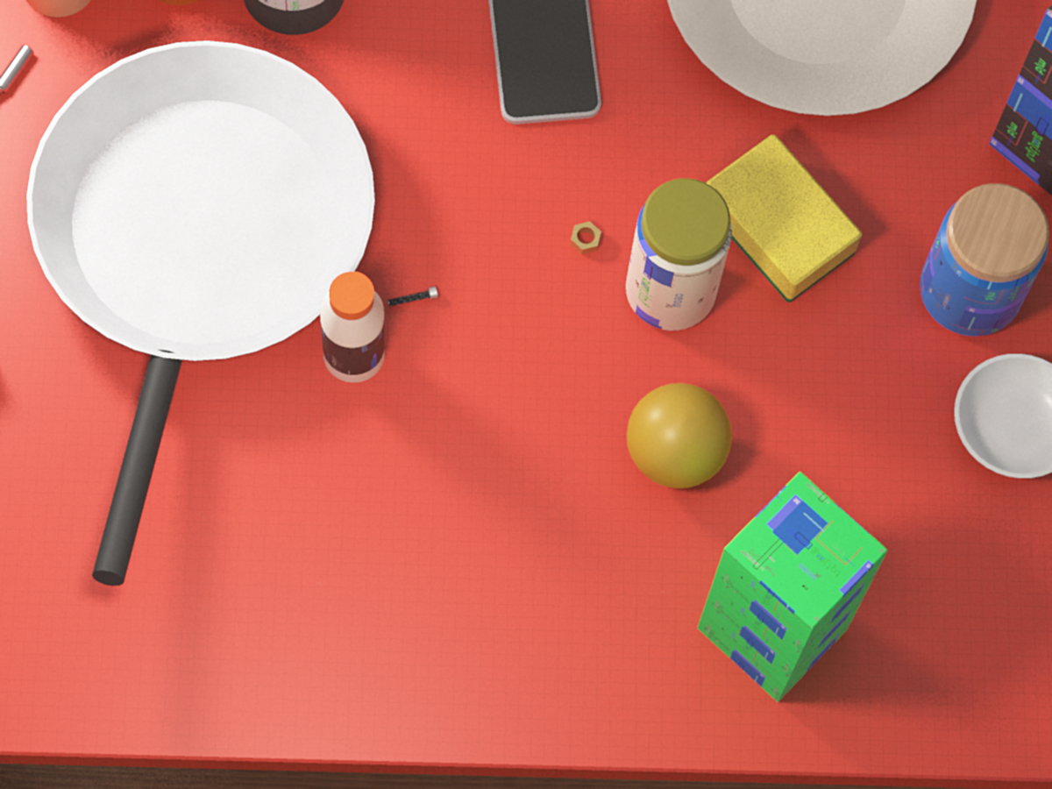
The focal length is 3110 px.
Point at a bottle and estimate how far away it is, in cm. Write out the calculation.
Location: (352, 328)
Edges: (321, 327), (383, 326)
Size in the image = √((383 − 321)² + (327 − 326)²) = 62 px
Physical size ≈ 4.2 cm
Distance from the camera = focal length × physical size ÷ size in the image = 3110 × 4.2 ÷ 62 = 210.7 cm
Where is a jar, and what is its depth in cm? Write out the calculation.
Location: (678, 254)
Edges: (634, 242), (723, 265)
Size in the image = √((723 − 634)² + (265 − 242)²) = 92 px
Physical size ≈ 6.2 cm
Distance from the camera = focal length × physical size ÷ size in the image = 3110 × 6.2 ÷ 92 = 209.6 cm
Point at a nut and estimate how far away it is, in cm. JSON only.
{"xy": [589, 230], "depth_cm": 220.3}
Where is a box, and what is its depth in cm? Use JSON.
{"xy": [789, 586], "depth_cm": 192.9}
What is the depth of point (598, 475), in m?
2.149
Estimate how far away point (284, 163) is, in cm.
221.4
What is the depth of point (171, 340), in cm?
216.5
